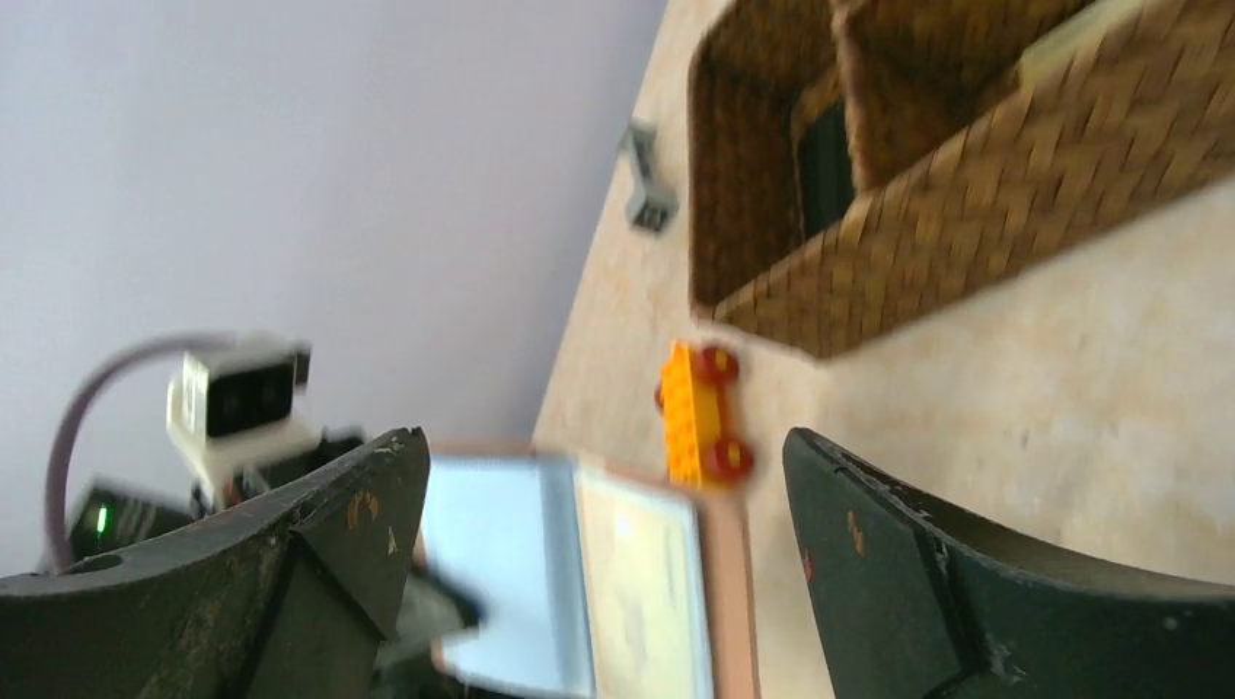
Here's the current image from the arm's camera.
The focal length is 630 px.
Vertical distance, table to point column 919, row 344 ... 0cm.
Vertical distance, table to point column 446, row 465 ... 18cm.
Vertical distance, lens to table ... 23cm.
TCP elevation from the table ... 17cm.
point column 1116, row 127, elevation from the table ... 5cm.
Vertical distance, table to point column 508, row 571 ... 15cm.
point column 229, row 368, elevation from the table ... 27cm.
